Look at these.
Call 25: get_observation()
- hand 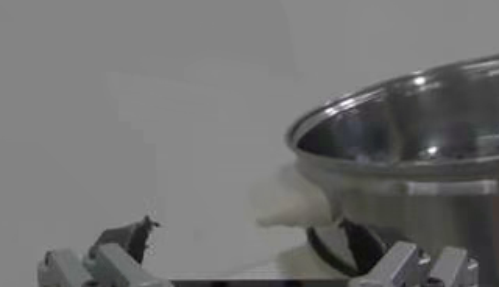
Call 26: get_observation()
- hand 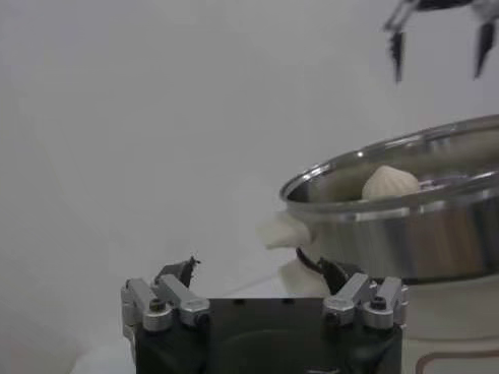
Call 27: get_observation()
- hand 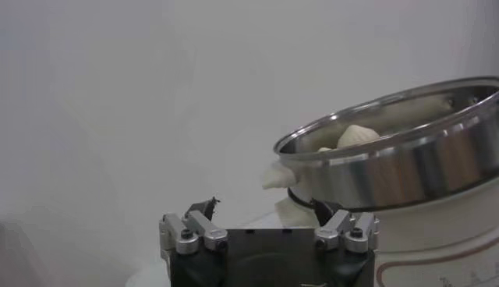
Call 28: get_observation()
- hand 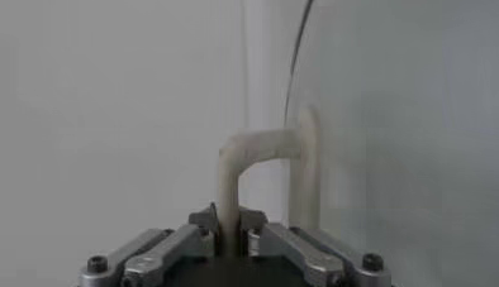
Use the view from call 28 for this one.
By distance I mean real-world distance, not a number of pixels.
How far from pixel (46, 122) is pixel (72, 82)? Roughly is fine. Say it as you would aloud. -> sixty-one millimetres
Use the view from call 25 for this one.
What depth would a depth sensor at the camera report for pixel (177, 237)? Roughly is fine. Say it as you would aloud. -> six hundred sixty-eight millimetres
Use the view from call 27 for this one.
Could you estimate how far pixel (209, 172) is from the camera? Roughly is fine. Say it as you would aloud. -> six hundred sixty-six millimetres
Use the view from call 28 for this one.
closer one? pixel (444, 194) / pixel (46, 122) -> pixel (444, 194)
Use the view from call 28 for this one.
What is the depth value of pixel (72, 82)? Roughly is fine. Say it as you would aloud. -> five hundred seventeen millimetres
